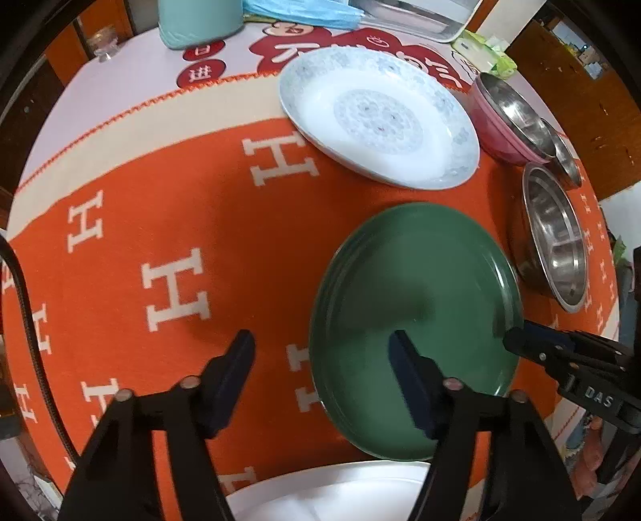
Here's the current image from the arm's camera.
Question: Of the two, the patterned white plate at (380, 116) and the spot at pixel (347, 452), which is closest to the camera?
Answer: the spot at pixel (347, 452)

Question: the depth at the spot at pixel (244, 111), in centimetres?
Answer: 16.9 cm

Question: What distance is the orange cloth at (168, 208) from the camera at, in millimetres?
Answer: 145 mm

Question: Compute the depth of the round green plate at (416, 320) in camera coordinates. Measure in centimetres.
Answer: 15.2 cm

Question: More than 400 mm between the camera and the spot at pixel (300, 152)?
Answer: no

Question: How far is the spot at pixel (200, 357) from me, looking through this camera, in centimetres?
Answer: 13.1 cm

